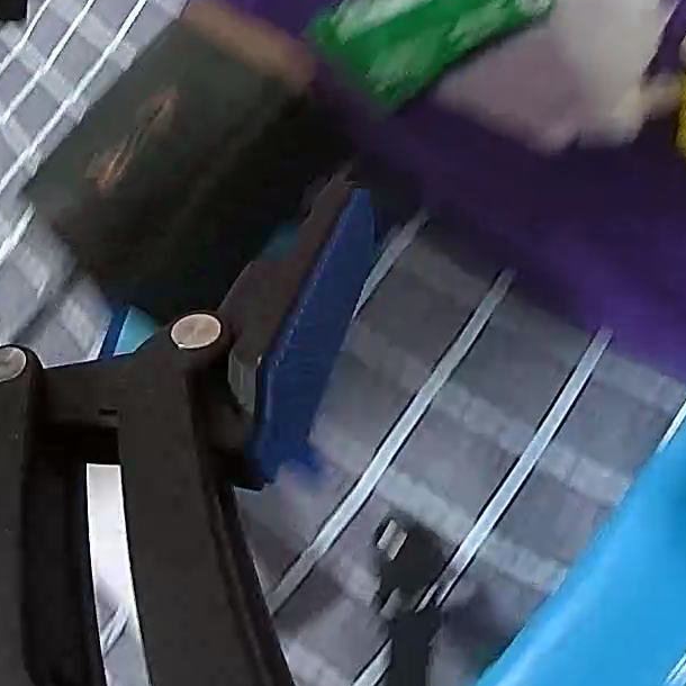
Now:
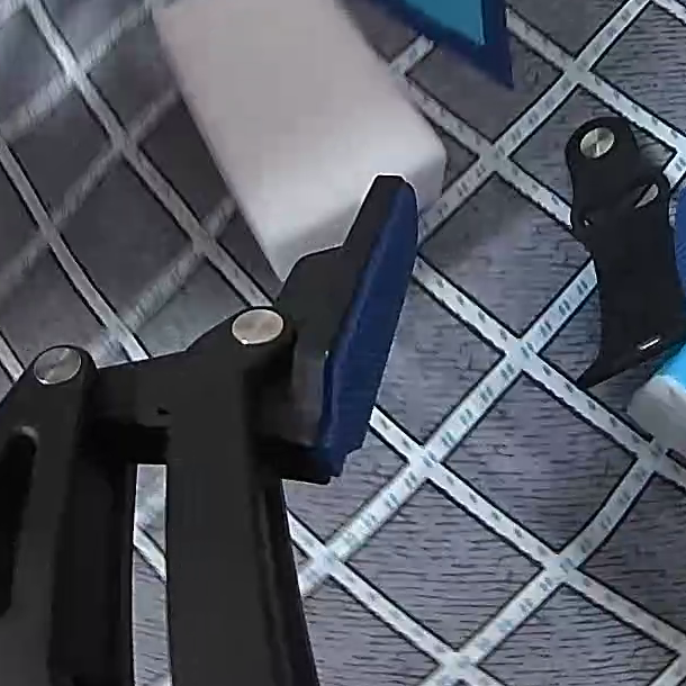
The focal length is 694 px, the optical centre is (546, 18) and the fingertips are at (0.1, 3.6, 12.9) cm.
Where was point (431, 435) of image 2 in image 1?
out of view
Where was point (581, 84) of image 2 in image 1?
[378, 484]
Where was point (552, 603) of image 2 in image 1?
out of view
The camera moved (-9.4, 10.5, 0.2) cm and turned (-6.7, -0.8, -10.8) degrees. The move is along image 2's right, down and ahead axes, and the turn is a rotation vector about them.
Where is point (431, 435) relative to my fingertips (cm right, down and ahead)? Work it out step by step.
In image 1: out of view, so can't triangulate
Depth: about 14.6 cm
Right of the camera: about -2.8 cm
Down from the camera: about 10.2 cm
Offset = (right, down, depth) - fingertips = (-2.8, 10.2, 14.6) - (0.1, 3.6, 12.9) = (-2.9, 6.6, 1.7) cm
If I closed now, would that point be between the fingertips? no
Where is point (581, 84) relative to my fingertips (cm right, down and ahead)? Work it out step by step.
In image 1: (378, 484)
Lens distortion: too large to triangulate
Depth: about 21.1 cm
Right of the camera = (x - centre x) * depth / focal length = (581 - 546) * 21.1 / 694 = 1.1 cm
Down from the camera = (y - centre y) * depth / focal length = (84 - 18) * 21.1 / 694 = 2.0 cm
Offset = (right, down, depth) - fingertips = (1.1, 2.0, 21.1) - (0.1, 3.6, 12.9) = (1.0, -1.6, 8.2) cm
If I closed now, would that point be between the fingertips? no
